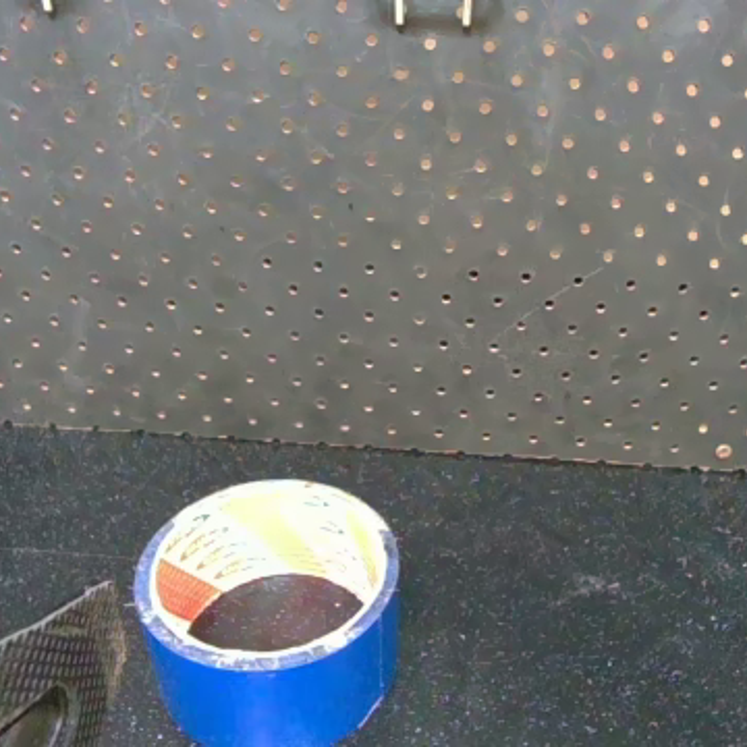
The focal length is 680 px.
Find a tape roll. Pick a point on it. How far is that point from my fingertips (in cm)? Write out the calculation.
Where the fingertips would meet: at (444, 589), depth ≈ 9.9 cm
Tape roll: at (268, 569), depth ≈ 29.6 cm
Forward = object depth - fingertip depth = 29.6 - 9.9 = 19.7 cm
Right of the fingertips ≈ -7.6 cm
Down from the fingertips ≈ 5.2 cm
Straight-line distance = √(forward² + right² + down²) = √(19.7² + (-7.6)² + 5.2²) = 21.7 cm
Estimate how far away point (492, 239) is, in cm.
32.9
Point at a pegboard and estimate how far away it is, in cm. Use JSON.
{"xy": [646, 231], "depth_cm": 32.4}
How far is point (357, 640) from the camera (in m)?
0.221
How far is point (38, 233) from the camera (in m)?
0.341
